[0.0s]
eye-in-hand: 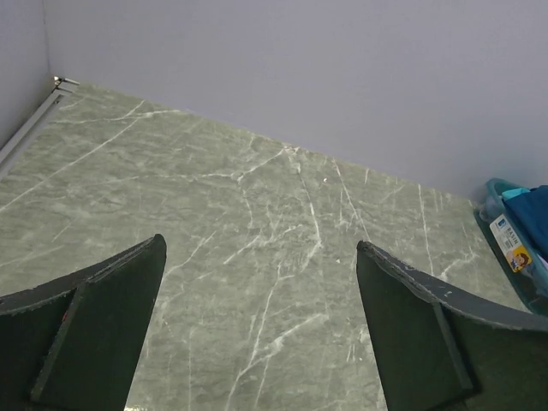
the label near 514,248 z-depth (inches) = 27.4
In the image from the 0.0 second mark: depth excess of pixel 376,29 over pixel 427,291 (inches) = 18.9
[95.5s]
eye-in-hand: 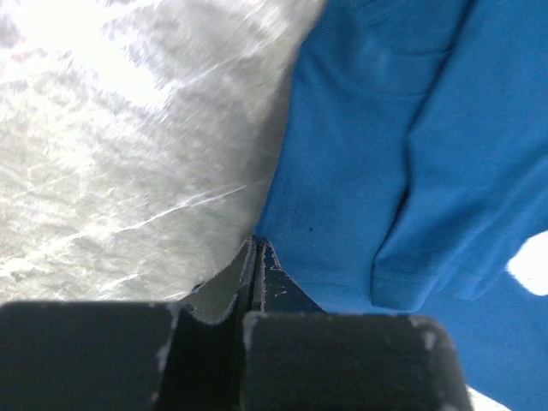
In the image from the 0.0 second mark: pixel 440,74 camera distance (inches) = 24.8
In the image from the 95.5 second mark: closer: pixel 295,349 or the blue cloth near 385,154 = pixel 295,349
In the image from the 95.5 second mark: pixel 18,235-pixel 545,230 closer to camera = pixel 18,235
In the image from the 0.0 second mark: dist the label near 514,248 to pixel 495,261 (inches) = 2.0
